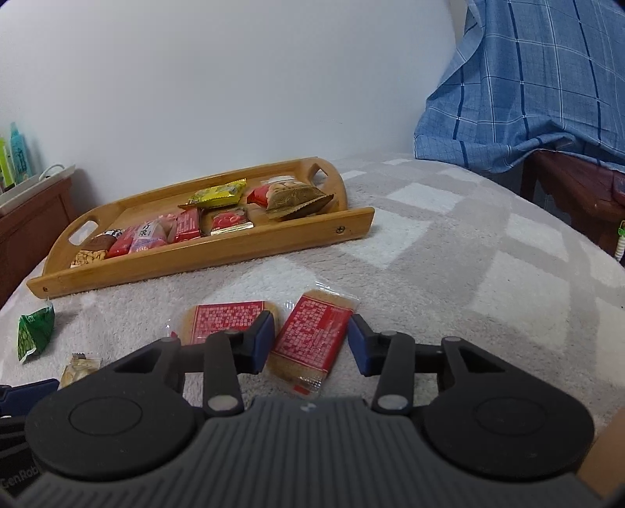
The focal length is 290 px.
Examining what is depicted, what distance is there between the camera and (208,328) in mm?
172

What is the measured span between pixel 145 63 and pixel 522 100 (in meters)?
0.877

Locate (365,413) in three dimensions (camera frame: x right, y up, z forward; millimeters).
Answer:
(12, -34, 53)

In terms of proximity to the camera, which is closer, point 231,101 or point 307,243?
point 307,243

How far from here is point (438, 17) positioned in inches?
19.97

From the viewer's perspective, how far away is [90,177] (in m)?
0.593

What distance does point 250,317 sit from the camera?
17.6 centimetres

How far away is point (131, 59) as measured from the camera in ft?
1.571

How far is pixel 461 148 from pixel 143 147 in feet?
2.320

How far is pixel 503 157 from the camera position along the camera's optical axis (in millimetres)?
482

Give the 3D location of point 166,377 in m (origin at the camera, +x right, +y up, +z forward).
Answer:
(-0.038, -0.034, 0.065)

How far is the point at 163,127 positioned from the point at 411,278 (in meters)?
0.633

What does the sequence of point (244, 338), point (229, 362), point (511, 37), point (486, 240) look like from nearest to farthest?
point (229, 362) → point (244, 338) → point (486, 240) → point (511, 37)

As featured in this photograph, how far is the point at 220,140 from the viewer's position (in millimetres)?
614

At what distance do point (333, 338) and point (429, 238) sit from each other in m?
0.151

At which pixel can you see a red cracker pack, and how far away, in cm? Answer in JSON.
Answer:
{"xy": [311, 338], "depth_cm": 14.2}

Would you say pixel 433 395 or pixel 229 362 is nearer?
pixel 229 362

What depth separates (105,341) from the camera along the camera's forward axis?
0.568 feet
